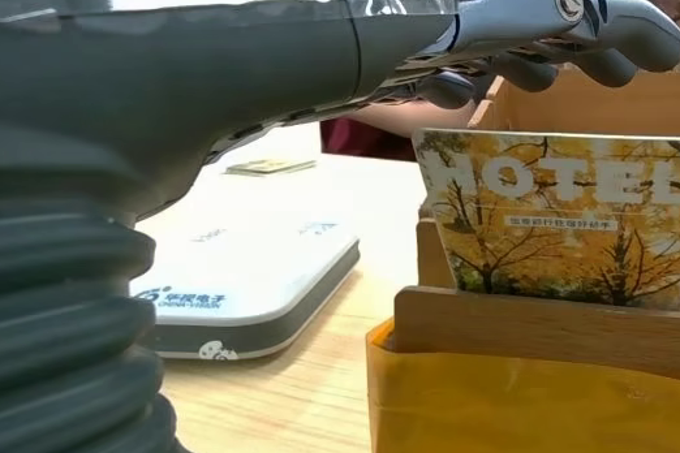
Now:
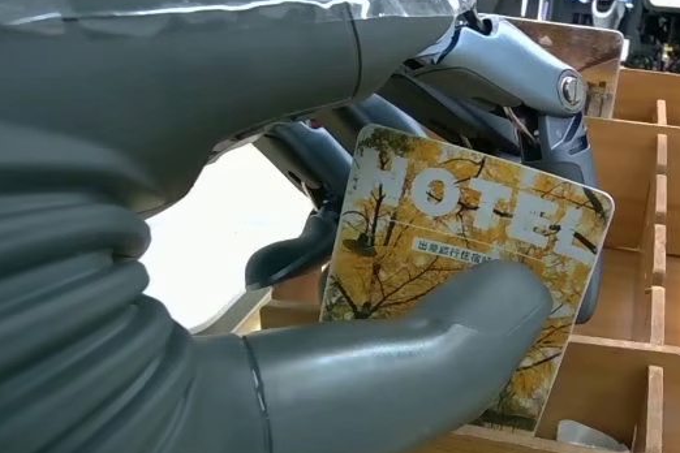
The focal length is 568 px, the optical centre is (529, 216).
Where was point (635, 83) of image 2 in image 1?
out of view
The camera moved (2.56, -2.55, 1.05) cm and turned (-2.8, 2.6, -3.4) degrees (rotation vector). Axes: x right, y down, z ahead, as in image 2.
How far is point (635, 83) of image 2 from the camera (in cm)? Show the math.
Match in image 1: out of view, so can't triangulate
Estimated depth: about 20.3 cm
